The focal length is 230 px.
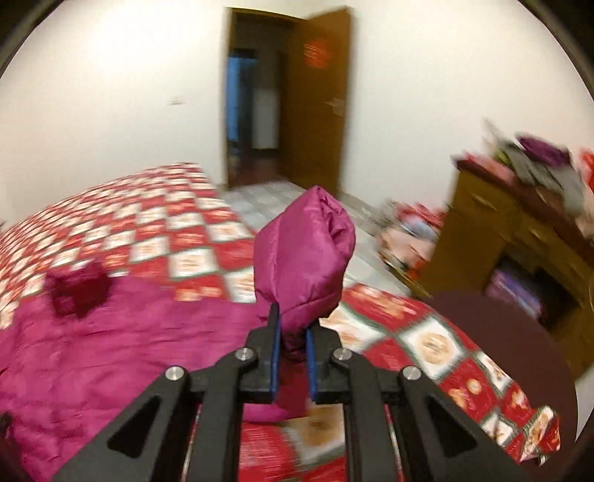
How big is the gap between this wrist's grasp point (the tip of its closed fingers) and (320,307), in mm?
42

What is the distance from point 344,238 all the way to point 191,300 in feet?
0.95

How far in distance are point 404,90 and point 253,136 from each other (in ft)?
9.34

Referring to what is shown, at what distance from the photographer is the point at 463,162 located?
646 mm

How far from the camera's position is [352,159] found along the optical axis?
187.8 centimetres

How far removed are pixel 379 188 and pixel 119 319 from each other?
73.92 inches

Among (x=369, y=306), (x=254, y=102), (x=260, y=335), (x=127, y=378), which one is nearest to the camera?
(x=260, y=335)

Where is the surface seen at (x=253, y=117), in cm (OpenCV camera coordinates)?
(-59.8, -226.3, 327.3)

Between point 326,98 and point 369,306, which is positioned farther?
point 326,98

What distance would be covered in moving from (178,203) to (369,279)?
109.6 centimetres

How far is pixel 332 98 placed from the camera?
1.65m

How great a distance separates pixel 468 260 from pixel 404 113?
3.716 ft

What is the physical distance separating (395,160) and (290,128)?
131.1 centimetres

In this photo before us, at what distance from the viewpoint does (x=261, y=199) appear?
7.275ft

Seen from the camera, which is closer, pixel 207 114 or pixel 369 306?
pixel 369 306

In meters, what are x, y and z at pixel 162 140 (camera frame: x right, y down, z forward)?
(-1.138, -1.010, 1.621)

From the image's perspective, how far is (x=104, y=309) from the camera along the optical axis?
11.42 inches

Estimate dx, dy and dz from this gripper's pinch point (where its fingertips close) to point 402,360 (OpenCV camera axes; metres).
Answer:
(0.140, 0.098, 0.108)

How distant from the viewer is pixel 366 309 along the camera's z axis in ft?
1.07

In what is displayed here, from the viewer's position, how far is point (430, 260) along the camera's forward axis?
93.6 centimetres

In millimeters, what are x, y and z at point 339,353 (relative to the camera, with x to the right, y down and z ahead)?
(18, 36, 75)

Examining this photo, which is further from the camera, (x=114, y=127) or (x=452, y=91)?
(x=114, y=127)

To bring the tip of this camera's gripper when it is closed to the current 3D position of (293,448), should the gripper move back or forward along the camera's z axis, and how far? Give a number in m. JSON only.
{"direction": "forward", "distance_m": 0.040}

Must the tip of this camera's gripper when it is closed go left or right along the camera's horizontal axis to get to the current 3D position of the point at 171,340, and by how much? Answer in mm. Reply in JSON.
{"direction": "left", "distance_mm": 157}

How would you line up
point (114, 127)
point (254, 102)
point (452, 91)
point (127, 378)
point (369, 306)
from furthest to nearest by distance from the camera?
point (254, 102) → point (114, 127) → point (452, 91) → point (369, 306) → point (127, 378)

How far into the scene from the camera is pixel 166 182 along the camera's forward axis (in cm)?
85.5

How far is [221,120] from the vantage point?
1.85 metres
